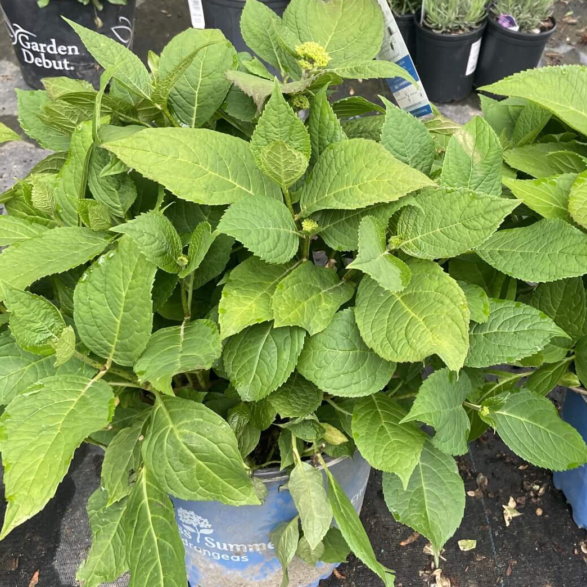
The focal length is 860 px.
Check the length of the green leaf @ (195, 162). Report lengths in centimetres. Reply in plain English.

About 12.8 centimeters.

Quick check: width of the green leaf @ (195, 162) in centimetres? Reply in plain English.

I'd put it at 5.3 centimeters.

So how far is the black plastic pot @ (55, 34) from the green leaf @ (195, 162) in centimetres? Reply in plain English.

About 104.3 centimeters.

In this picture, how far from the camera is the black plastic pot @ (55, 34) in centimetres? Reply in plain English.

It's about 149.9 centimeters away.

